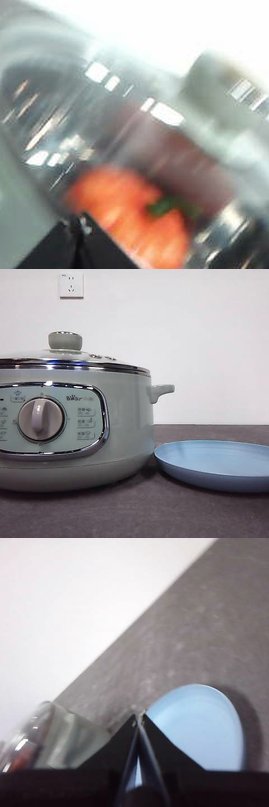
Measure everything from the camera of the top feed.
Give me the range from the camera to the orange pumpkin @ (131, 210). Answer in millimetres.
293 millimetres.

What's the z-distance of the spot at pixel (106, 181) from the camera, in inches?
11.9 inches.

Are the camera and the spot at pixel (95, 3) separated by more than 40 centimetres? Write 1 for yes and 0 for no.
1

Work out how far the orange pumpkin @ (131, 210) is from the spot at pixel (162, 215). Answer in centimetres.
2.4 centimetres.

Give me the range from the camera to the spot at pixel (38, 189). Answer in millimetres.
193 millimetres.

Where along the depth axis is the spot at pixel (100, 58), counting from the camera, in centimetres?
36.6 centimetres.

